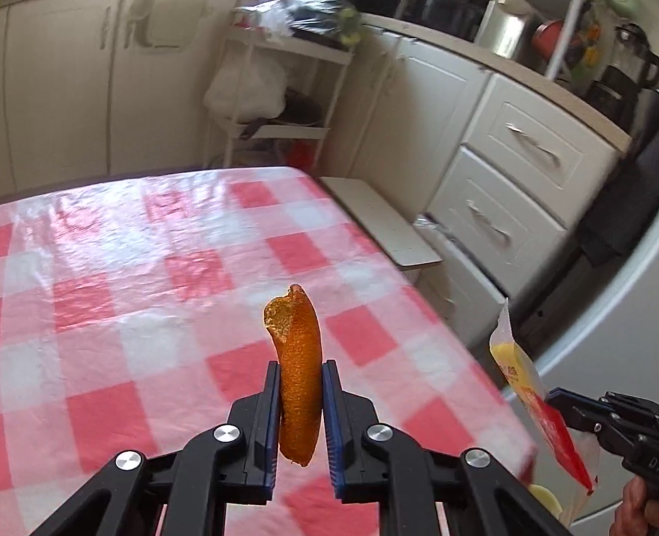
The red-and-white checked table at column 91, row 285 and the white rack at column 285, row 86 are 819mm apart.
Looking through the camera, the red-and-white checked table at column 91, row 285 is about 220mm away.
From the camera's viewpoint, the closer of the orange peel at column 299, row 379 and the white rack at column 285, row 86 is the orange peel.
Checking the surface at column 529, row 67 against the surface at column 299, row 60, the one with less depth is the surface at column 529, row 67.
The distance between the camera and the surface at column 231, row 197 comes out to 378mm.
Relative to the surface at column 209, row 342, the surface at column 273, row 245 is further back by 110mm.
